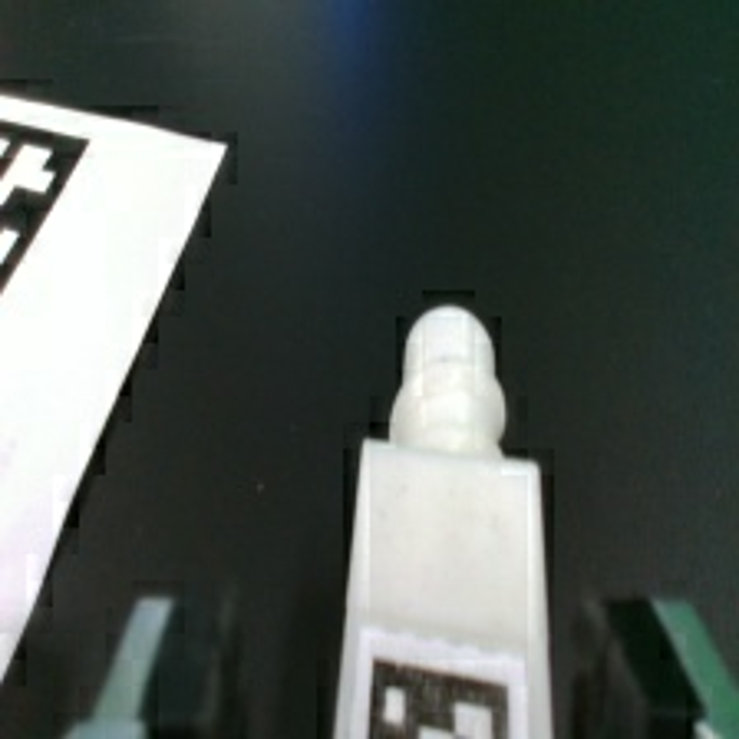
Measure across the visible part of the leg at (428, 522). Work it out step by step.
Real size ≈ 3.0 cm
Edges: (354, 522), (542, 522)
Size in pixels = 542 - 354 = 188 px
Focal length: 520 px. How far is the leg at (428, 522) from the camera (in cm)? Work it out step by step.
Distance = focal length · real size / size in pixels = 520 · 3.0 / 188 = 8.3 cm
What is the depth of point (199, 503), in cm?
12.6
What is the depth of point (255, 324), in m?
0.149
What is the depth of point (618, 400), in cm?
13.3
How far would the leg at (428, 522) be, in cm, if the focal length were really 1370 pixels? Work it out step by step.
Distance = focal length · real size / size in pixels = 1370 · 3.0 / 188 = 21.9 cm
